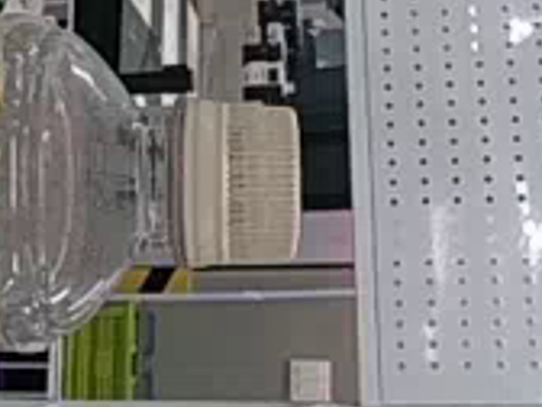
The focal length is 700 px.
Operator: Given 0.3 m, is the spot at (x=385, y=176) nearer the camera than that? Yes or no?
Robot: no
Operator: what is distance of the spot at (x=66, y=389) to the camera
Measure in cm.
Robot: 189.8 cm
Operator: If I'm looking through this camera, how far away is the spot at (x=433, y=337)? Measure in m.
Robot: 0.541 m
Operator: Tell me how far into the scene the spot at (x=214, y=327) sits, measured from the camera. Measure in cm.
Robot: 220.7 cm
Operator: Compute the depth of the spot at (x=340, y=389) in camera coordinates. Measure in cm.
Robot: 212.8 cm
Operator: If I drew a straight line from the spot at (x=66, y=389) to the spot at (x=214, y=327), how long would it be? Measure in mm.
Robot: 503 mm
